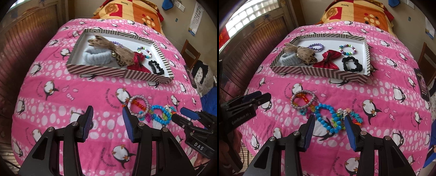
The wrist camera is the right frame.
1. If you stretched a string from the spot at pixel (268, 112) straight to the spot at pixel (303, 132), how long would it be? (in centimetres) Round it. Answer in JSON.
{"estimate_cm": 19}
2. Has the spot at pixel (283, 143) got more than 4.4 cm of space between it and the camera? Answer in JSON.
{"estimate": true}
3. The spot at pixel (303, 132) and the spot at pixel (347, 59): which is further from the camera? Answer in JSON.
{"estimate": "spot at pixel (347, 59)"}
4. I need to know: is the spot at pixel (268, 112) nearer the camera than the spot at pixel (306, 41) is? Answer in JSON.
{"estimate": true}
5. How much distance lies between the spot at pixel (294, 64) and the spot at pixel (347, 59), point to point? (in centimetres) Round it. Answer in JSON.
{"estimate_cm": 18}
